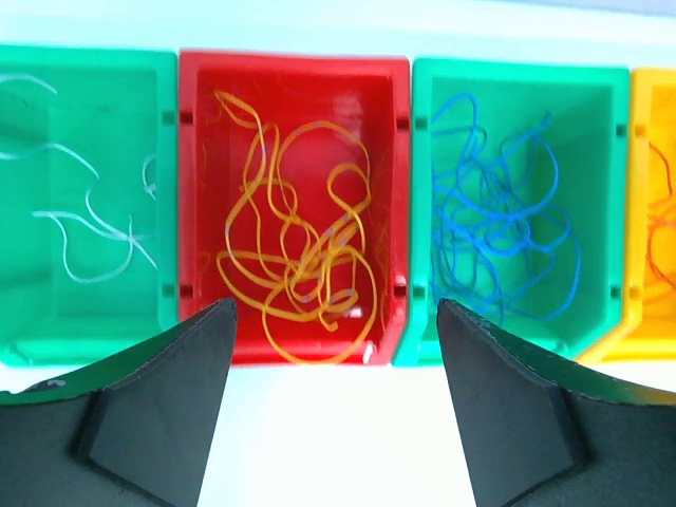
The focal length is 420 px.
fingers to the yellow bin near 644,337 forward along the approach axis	51 millimetres.
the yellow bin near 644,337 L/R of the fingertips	Right.
